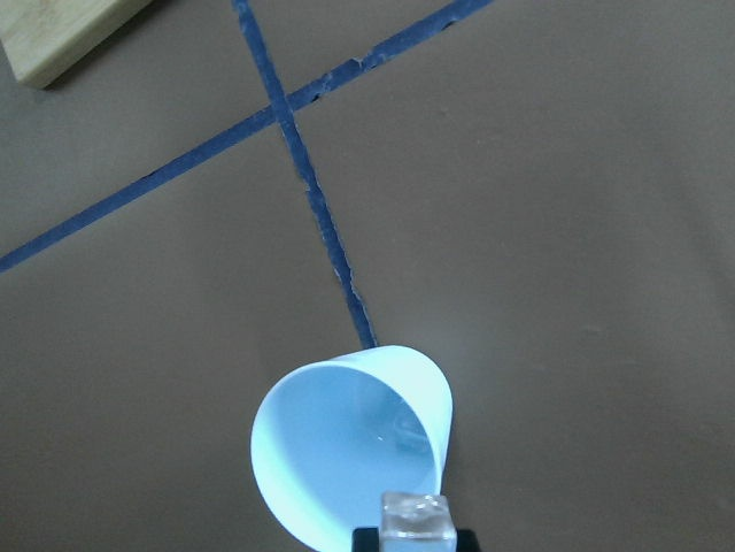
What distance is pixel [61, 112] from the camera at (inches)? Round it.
13 inches or so.

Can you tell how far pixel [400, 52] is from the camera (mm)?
It's 265 millimetres away.

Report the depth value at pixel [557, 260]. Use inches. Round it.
10 inches.

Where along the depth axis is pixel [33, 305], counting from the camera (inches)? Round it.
Somewhere near 14 inches.

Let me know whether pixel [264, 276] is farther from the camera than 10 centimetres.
yes

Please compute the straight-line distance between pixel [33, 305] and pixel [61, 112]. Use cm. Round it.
roughly 13 centimetres

